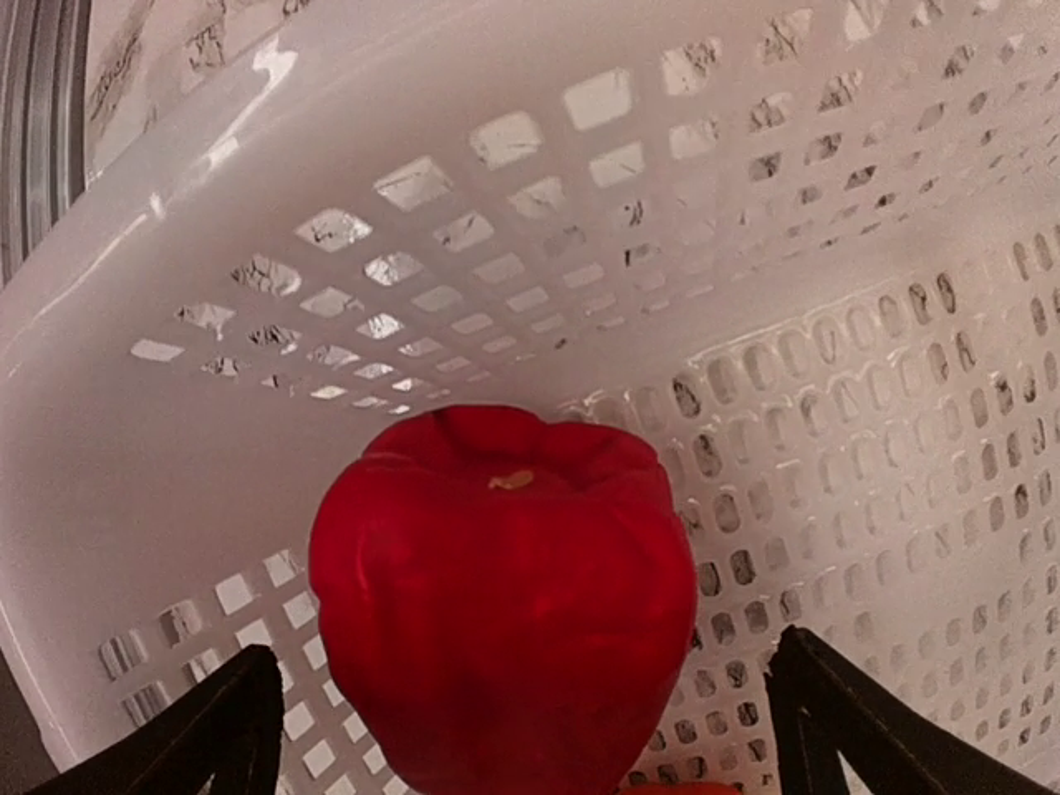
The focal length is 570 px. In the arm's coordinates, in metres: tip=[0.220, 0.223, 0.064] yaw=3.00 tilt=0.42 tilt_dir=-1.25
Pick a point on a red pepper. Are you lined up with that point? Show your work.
Red pepper: at (502, 572)
Where the gripper would land: (522, 682)
Gap right in the picture ≈ 0.000 m
Gap up in the picture ≈ 0.028 m
Picture right, in the arm's axes = (cos(yaw), sin(yaw)) = (cos(3.00), sin(3.00)) = (-0.990, 0.141)
Picture up, in the arm's axes = (-sin(yaw), cos(yaw)) = (-0.141, -0.990)
Move = gap right * picture right + gap up * picture up = 0.000 * (-0.990, 0.141) + 0.028 * (-0.141, -0.990) = (-0.004, -0.028) m
New position = tip + move = (0.220, 0.223) + (-0.004, -0.028) = (0.216, 0.195) m
Length of the move = sqrt((-0.004)^2 + (-0.028)^2) = 0.028 m
Lined up (within 0.02 m)? 0.028 >= 0.02, so no
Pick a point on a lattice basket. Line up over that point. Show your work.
Lattice basket: at (845, 307)
Where the gripper would land: (522, 682)
Gap right in the picture ≈ 0.072 m
Gap up in the picture ≈ 0.070 m
Picture right, in the arm's axes = (cos(yaw), sin(yaw)) = (cos(3.00), sin(3.00)) = (-0.990, 0.141)
Picture up, in the arm's axes = (-sin(yaw), cos(yaw)) = (-0.141, -0.990)
Move = gap right * picture right + gap up * picture up = 0.072 * (-0.990, 0.141) + 0.070 * (-0.141, -0.990) = (-0.081, -0.059) m
New position = tip + move = (0.220, 0.223) + (-0.081, -0.059) = (0.139, 0.164) m
Length of the move = sqrt((-0.081)^2 + (-0.059)^2) = 0.100 m
Already lined up (within 0.02 m)? 0.100 >= 0.02, so no
